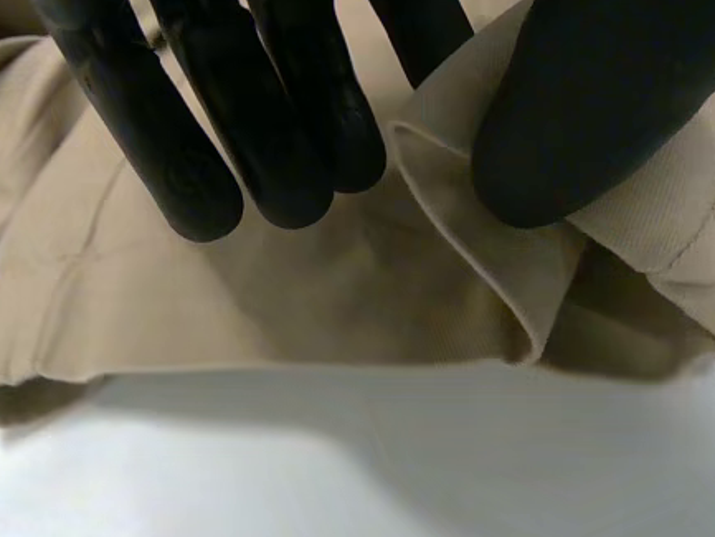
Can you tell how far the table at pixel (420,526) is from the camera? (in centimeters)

It's roughly 15 centimeters from the lens.

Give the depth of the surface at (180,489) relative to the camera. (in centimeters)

The camera is 17 centimeters from the surface at (180,489).

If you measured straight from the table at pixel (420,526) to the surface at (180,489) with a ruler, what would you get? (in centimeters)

Estimated: 7 centimeters.

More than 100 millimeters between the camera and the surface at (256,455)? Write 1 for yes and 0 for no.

1

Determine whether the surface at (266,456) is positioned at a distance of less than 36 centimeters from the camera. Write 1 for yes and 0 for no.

1

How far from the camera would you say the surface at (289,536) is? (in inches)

6 inches from the camera.

